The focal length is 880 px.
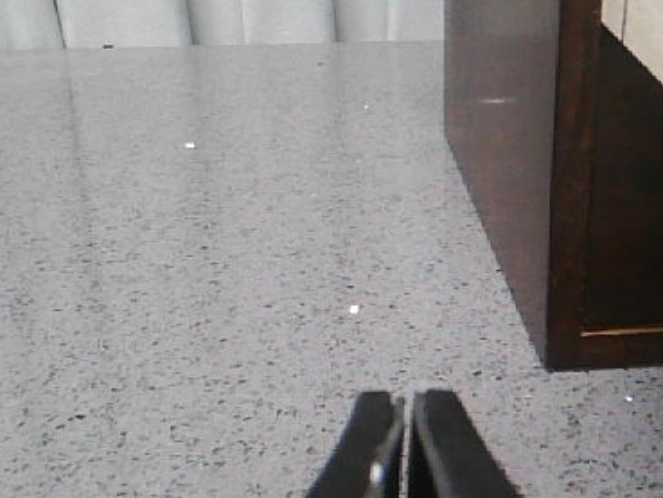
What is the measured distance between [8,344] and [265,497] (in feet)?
0.431

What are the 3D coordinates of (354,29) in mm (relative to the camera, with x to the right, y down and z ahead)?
(20, -187, 748)

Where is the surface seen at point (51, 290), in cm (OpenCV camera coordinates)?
(-11.1, 1.6, 36.7)

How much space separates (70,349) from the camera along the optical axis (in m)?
0.325

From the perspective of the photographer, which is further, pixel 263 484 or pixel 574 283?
pixel 574 283

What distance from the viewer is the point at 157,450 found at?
271 millimetres

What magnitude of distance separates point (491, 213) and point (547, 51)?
123 mm

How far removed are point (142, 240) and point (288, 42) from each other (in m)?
0.387

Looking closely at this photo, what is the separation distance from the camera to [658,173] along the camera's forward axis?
10.26 inches

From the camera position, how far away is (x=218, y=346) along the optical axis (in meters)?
0.320

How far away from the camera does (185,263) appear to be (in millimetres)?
381

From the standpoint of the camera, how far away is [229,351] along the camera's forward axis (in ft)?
1.040

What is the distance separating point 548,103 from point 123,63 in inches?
20.01

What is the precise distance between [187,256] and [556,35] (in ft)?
0.658

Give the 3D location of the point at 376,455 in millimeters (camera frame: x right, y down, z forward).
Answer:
(5, 22, 94)

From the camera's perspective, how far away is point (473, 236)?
15.31 inches

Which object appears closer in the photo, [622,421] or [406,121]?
[622,421]

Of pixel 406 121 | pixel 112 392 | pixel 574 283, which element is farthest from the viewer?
pixel 406 121

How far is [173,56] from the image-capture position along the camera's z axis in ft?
2.346

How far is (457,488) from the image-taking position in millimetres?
88

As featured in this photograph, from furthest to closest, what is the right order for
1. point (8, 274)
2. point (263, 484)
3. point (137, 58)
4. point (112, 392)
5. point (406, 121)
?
1. point (137, 58)
2. point (406, 121)
3. point (8, 274)
4. point (112, 392)
5. point (263, 484)

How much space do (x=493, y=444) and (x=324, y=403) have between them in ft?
0.183

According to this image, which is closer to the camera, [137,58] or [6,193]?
[6,193]
